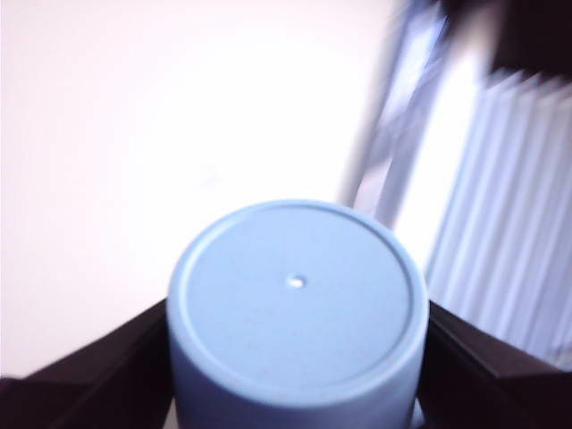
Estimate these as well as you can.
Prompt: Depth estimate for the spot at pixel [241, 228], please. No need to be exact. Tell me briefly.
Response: 10 cm, roughly.

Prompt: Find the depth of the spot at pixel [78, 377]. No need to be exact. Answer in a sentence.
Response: I'd say 8 cm.

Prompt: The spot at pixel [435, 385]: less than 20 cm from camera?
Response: yes

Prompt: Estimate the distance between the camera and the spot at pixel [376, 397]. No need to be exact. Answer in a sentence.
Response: I'd say 8 cm.

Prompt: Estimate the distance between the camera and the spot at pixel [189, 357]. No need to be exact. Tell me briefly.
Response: 8 cm.

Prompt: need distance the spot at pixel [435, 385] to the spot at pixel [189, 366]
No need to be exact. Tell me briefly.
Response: Close to 6 cm.

